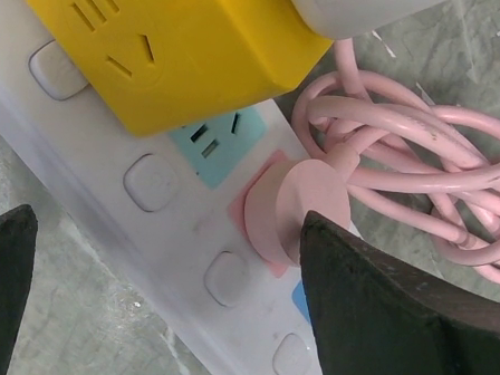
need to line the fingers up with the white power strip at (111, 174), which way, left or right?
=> left
